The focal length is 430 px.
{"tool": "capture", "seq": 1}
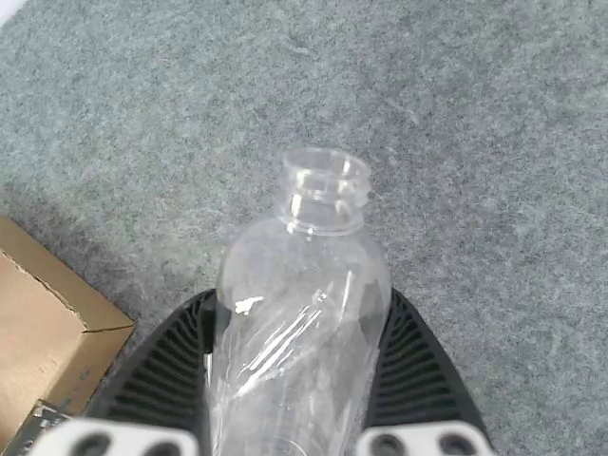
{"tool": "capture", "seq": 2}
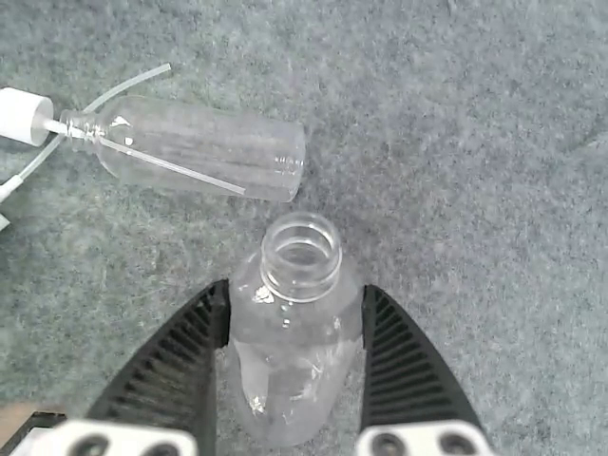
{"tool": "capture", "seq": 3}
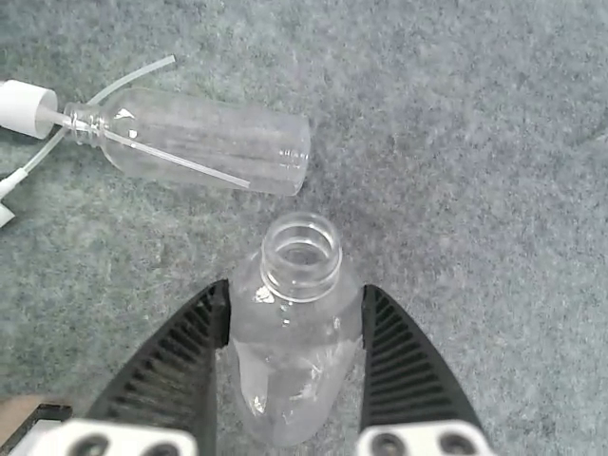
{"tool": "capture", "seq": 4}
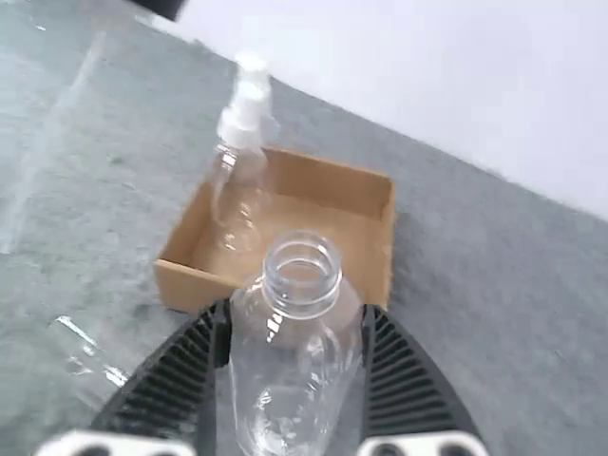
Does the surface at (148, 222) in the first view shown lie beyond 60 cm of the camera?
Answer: no
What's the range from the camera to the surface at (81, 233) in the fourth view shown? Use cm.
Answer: 35.3 cm
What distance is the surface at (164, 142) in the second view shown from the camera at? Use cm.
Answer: 21.7 cm
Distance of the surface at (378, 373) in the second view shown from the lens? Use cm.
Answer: 10.0 cm
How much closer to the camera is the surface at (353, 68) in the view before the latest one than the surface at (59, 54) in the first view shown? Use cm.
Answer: 9.4 cm
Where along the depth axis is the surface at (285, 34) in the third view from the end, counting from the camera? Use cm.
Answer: 26.1 cm
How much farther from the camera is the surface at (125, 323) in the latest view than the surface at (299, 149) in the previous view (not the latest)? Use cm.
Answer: 7.0 cm
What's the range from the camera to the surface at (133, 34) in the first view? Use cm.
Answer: 34.9 cm
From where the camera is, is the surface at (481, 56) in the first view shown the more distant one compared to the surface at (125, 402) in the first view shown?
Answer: yes
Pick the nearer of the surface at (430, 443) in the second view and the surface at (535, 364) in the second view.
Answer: the surface at (430, 443) in the second view
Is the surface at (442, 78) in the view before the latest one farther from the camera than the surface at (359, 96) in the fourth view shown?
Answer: no
